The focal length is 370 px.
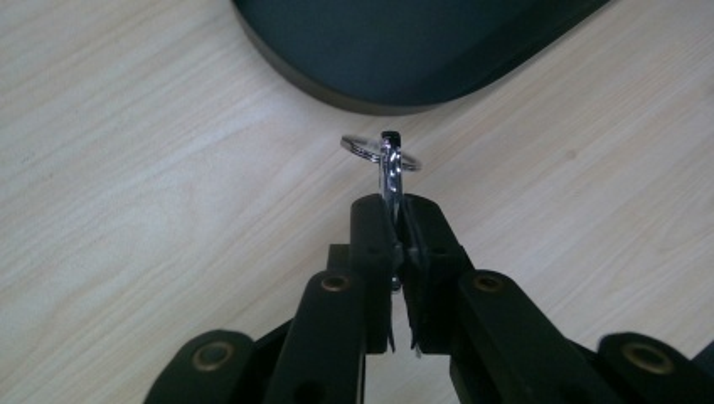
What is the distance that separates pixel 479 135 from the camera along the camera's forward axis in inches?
7.48

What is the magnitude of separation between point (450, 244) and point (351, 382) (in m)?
0.041

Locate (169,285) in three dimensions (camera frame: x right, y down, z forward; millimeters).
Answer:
(-87, 39, 169)

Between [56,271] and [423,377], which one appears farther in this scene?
[423,377]

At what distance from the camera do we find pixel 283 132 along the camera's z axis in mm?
173

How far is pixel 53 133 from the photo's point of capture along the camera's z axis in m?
0.156

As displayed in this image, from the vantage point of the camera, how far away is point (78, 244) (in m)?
0.161

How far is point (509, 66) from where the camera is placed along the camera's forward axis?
0.611ft

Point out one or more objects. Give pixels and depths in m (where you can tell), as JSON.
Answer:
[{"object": "black oval tray", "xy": [404, 51], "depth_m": 0.179}, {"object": "small metal key ring", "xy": [381, 152]}]

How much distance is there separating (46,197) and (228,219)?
0.076 metres

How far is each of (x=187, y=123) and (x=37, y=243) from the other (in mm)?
82

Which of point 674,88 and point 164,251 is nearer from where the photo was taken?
point 164,251

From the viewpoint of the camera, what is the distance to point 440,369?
0.647 ft

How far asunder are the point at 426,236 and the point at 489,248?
0.125 metres

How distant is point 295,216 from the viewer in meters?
0.177

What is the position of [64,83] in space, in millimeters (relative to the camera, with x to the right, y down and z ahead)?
(-125, -51, 155)

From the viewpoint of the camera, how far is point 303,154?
0.575 feet

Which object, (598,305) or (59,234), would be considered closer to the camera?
(59,234)
